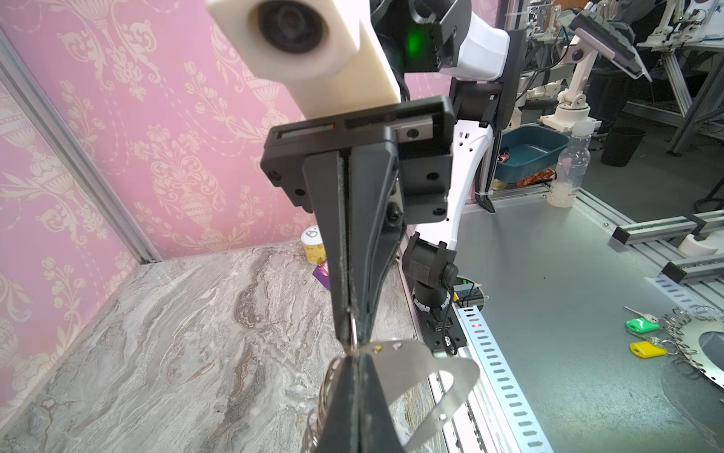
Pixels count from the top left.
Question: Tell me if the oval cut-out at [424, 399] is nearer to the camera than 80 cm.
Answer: Yes.

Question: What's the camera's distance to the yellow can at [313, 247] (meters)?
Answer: Estimated at 0.609 m.

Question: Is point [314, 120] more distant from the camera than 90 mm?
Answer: Yes.

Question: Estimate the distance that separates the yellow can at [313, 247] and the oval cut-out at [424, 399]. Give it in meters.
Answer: About 0.362 m apart.

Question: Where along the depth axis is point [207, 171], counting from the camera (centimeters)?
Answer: About 66.5 cm.

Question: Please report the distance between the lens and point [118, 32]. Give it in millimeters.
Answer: It's roughly 500 mm from the lens.

